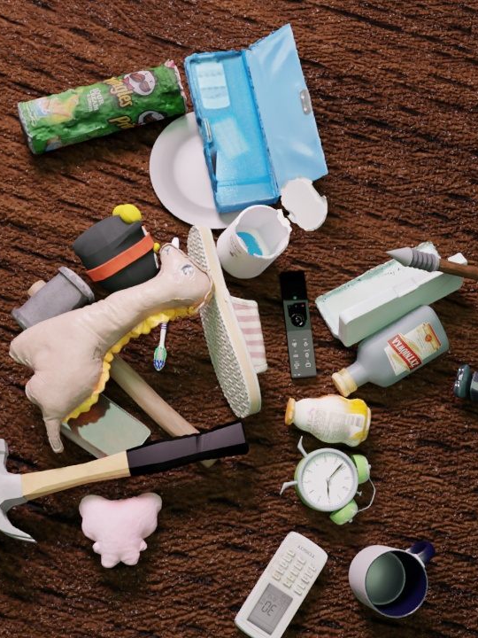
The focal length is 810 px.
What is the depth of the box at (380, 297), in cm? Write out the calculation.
Edge pixels: (340, 341), (461, 277)
True size parallel to the image plane ≈ 18.9 cm
Apparent size = √((461 − 340)² + (341 − 277)²) = 137 px
Depth = focal length × true size ÷ apparent size = 810 × 18.9 ÷ 137 = 111.7 cm
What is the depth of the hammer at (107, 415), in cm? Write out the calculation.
Edge pixels: (28, 288), (144, 442)
True size parallel to the image plane ≈ 25.0 cm
Apparent size = √((144 − 28)² + (442 − 288)²) = 193 px
Depth = focal length × true size ÷ apparent size = 810 × 25.0 ÷ 193 = 104.9 cm
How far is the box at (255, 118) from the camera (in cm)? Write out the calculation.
Edge pixels: (237, 51), (273, 204)
True size parallel to the image plane ≈ 21.8 cm
Apparent size = √((273 − 237)² + (204 − 51)²) = 157 px
Depth = focal length × true size ÷ apparent size = 810 × 21.8 ÷ 157 = 112.5 cm
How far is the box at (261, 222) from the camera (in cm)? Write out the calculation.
Edge pixels: (221, 265), (316, 190)
True size parallel to the image plane ≈ 15.9 cm
Apparent size = √((316 − 221)² + (265 − 190)²) = 121 px
Depth = focal length × true size ÷ apparent size = 810 × 15.9 ÷ 121 = 106.4 cm
